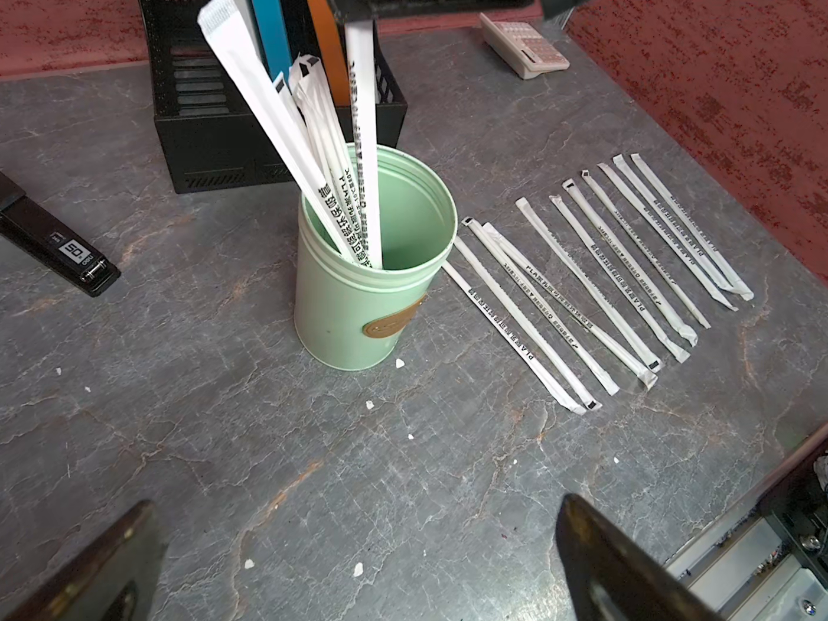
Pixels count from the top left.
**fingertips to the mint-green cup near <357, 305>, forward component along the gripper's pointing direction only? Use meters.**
0.172

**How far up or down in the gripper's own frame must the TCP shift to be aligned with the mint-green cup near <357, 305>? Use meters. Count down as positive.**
0.041

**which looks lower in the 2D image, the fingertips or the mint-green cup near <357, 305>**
the fingertips

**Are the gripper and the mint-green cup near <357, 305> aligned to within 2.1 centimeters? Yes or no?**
no

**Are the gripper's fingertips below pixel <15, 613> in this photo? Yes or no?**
no

